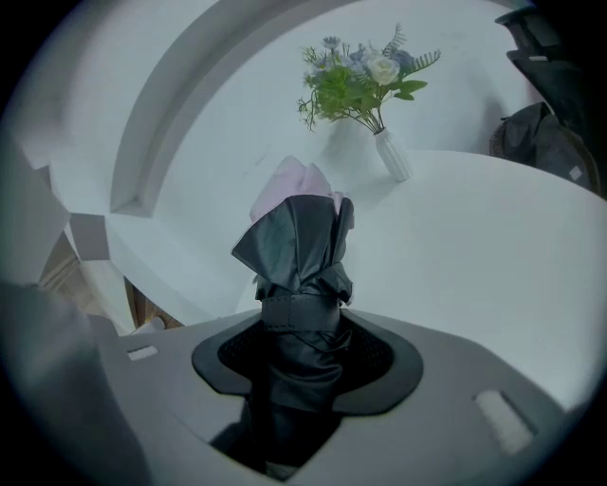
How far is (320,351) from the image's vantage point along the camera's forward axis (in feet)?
0.236

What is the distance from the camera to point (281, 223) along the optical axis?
0.097 meters

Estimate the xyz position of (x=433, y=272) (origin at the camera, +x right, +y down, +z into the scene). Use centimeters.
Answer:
(15.2, 3.7, 13.3)

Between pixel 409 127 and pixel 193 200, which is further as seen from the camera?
pixel 193 200

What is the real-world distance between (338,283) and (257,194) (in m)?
0.463

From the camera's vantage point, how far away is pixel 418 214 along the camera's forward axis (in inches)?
7.98

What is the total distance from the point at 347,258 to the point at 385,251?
0.073 m

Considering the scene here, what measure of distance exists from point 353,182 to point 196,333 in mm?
504

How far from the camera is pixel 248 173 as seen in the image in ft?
1.421

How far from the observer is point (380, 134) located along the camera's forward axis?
0.814ft

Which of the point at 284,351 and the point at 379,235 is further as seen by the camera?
the point at 379,235

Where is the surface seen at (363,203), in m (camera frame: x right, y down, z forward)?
(0.153, -0.098, 0.350)

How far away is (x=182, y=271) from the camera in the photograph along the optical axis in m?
0.531

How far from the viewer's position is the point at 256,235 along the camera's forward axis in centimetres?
9.6

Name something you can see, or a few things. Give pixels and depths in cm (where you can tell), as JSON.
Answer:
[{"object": "umbrella", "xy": [300, 237], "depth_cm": 9.5}, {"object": "table", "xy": [474, 237]}]

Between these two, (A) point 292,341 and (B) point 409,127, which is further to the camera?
(B) point 409,127

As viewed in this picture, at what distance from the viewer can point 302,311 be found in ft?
0.264
